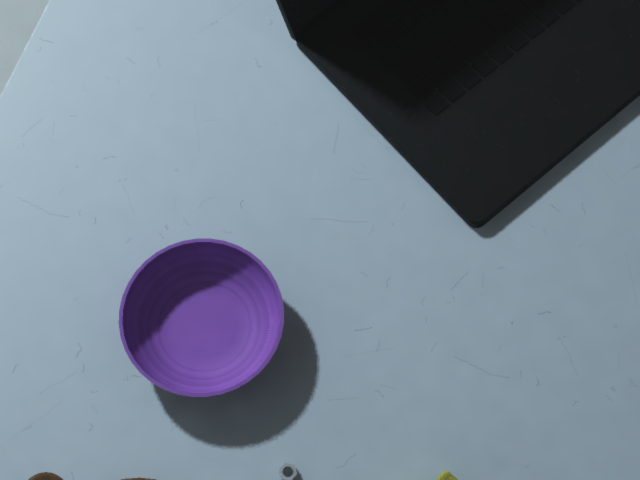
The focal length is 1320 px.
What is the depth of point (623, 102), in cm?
113.7
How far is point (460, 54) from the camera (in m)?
1.152
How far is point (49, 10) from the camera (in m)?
1.179
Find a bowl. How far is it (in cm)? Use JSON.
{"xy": [201, 317], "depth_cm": 107.8}
